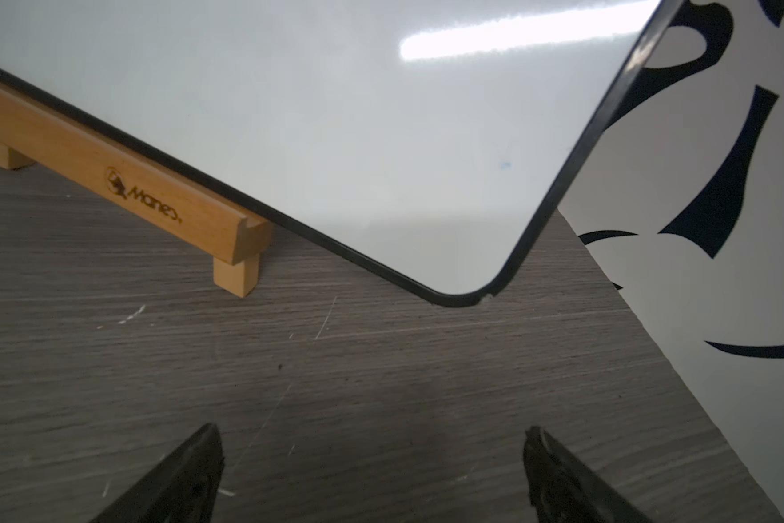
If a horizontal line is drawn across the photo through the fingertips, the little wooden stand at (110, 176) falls above it.
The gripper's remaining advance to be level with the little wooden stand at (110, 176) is 6.8 cm.
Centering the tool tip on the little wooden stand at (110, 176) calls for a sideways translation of 11.9 cm to the left.
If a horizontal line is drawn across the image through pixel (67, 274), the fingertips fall below it.
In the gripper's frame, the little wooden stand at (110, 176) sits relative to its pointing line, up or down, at 6.4 cm up.
